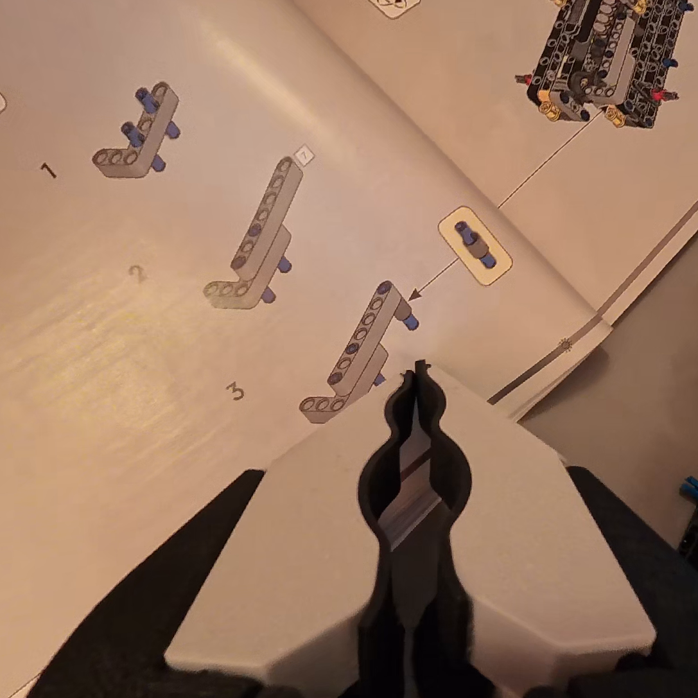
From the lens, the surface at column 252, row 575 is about 2.9 in away.
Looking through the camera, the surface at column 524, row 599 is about 2.5 in away.
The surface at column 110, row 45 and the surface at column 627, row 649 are 8.0 in apart.
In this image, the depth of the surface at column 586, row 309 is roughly 5.9 in.
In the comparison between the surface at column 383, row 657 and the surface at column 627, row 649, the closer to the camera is the surface at column 627, row 649.
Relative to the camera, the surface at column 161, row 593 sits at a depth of 2.9 in.
